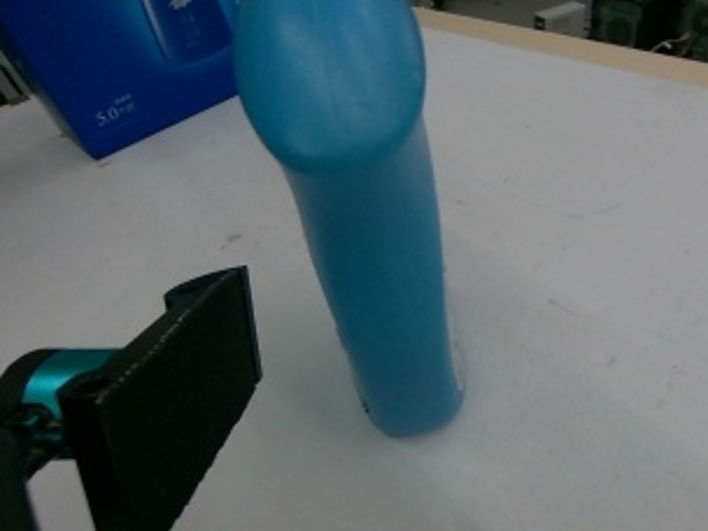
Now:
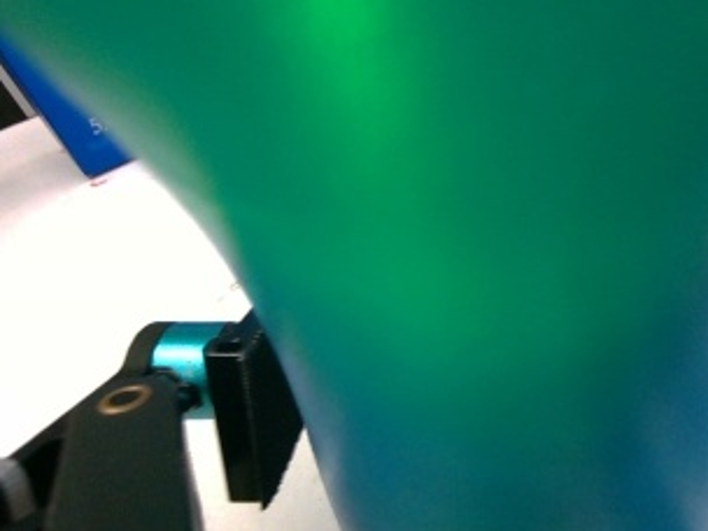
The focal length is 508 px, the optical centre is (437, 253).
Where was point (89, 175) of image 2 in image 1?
[95, 157]
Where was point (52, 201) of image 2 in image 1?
[68, 179]
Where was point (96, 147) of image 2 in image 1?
[101, 136]
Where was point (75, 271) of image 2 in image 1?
[107, 232]
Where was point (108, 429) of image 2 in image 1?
on the gripper
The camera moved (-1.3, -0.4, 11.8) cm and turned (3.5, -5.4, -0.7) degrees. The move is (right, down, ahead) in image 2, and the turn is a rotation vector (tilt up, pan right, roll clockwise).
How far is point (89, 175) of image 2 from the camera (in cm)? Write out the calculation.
Same point in image 1: (95, 157)
Lens distortion: small
With the camera's turn undone = (95, 157) rotated by (-3.5, 5.4, 0.7) degrees = (164, 190)
Shift in x = 164 - 89 = 75 px
Pixels from centre = 164 - 437 = -273 px
Depth = (focal length · move right - pixels from centre · move ahead) / shift = (508 · (-1.3) - (-273) · 11.8) / 75 = (-660.4 - (-3221.4)) / 75 = 2561 / 75 = 34.1 cm
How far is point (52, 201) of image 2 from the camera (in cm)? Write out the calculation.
Same point in image 1: (68, 179)
Lens distortion: small
With the camera's turn undone = (68, 179) rotated by (-3.5, 5.4, 0.7) degrees = (140, 210)
Shift in x = 140 - 52 = 88 px
Pixels from centre = 140 - 437 = -297 px
Depth = (focal length · move right - pixels from centre · move ahead) / shift = (508 · (-1.3) - (-297) · 11.8) / 88 = (-660.4 - (-3504.6)) / 88 = 2844.2 / 88 = 32.3 cm
